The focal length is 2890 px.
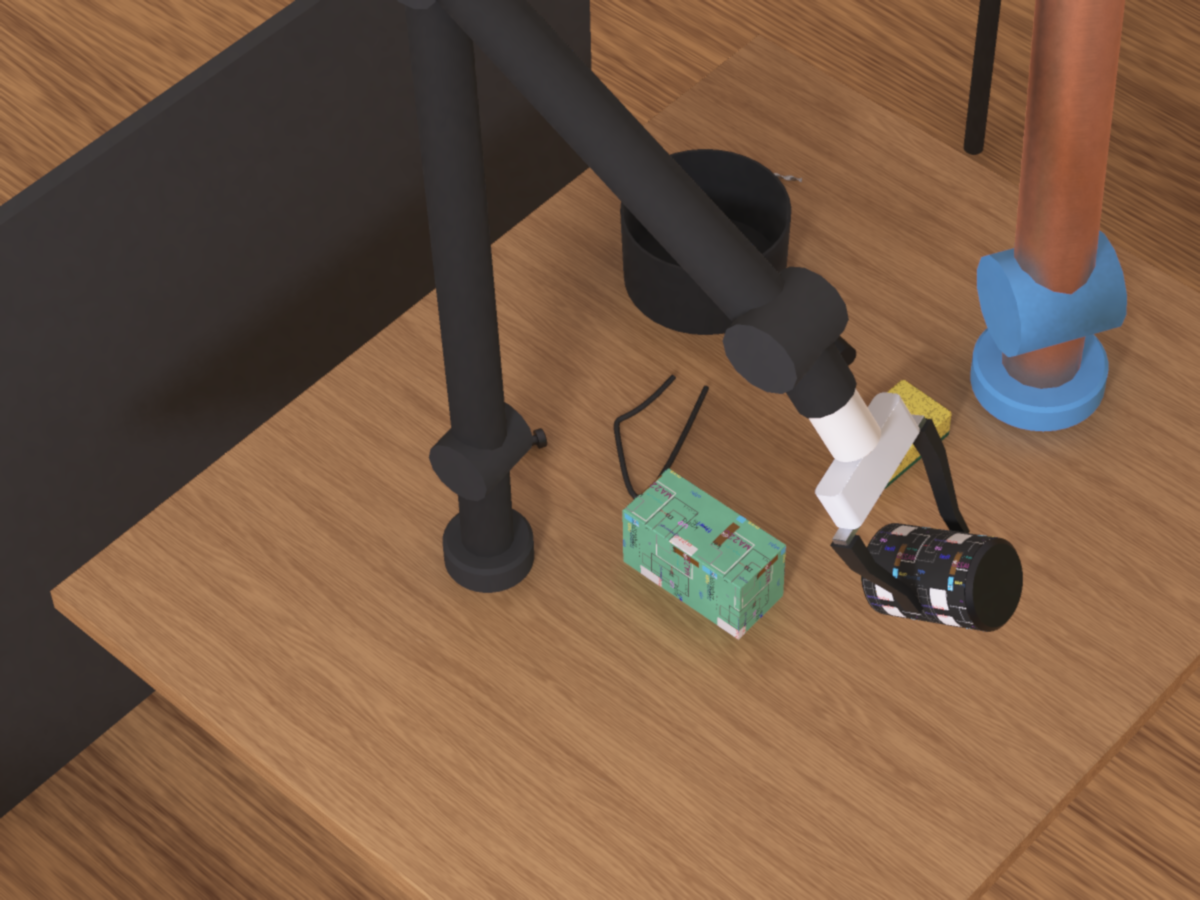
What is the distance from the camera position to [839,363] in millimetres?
2126

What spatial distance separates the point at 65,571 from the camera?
124.74 inches

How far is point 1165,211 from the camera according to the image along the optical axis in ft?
12.868

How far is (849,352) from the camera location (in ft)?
8.868

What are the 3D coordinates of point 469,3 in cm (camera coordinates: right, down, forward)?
(-9.6, -32.7, 211.4)

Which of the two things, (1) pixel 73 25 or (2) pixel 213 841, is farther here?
(1) pixel 73 25

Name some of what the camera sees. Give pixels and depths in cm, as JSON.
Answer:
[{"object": "box", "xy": [703, 553], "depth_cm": 260.6}]

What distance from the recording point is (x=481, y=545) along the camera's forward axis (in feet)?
8.691

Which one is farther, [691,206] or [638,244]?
[638,244]

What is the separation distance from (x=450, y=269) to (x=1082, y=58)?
581mm

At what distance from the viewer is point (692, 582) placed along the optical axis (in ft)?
8.640

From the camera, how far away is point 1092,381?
2787mm

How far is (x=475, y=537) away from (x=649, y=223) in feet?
1.983

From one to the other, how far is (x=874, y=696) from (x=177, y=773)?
107.9 cm

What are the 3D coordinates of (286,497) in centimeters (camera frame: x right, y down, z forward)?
(-29.9, 4.5, 275.6)

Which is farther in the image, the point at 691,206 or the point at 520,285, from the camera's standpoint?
the point at 520,285

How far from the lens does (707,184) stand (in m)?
2.946

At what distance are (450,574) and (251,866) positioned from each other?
0.746 m
